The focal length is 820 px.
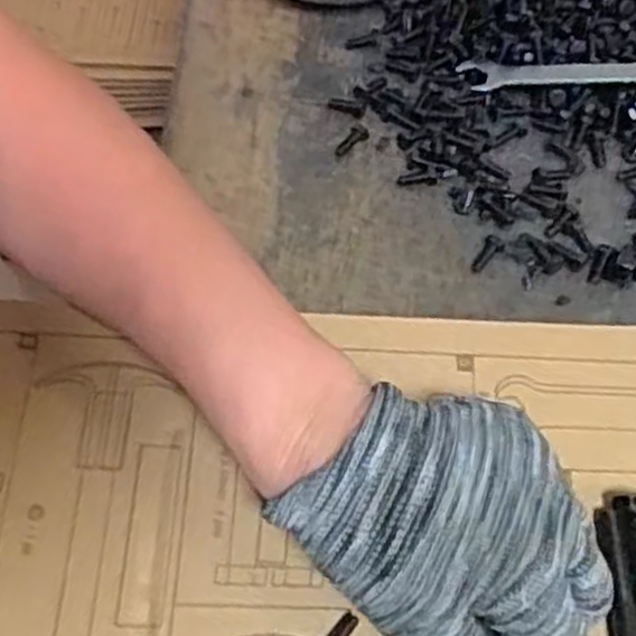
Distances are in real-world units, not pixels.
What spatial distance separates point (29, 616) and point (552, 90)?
344 millimetres

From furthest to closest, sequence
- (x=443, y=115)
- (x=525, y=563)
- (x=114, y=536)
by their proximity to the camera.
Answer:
(x=443, y=115), (x=114, y=536), (x=525, y=563)

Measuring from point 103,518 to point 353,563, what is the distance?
10.9 cm

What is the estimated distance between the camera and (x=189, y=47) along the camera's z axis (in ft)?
1.497

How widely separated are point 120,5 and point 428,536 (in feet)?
2.375

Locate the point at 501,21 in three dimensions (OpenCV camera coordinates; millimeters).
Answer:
(103, -166, 436)

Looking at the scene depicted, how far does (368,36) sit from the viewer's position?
45.6 cm

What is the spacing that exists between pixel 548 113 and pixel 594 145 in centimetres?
3.0

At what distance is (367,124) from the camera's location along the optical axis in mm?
432

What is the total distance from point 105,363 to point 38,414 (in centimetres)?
3.2

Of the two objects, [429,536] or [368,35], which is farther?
[368,35]

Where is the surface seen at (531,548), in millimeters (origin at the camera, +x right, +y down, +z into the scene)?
(65, 69, 254)

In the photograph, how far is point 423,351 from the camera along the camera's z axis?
0.355 meters

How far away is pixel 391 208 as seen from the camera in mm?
416

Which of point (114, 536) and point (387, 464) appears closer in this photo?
point (387, 464)

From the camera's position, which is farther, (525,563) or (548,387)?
(548,387)

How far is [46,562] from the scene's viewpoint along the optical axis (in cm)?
32.4

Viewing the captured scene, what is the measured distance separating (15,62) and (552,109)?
0.891 ft

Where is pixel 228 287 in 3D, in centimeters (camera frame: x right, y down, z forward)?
(-3.1, -1.2, 29.5)

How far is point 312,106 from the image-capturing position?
17.21 inches

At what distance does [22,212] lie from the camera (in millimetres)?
310

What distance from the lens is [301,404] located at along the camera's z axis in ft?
0.936

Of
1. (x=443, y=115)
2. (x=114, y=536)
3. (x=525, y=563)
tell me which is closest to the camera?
(x=525, y=563)
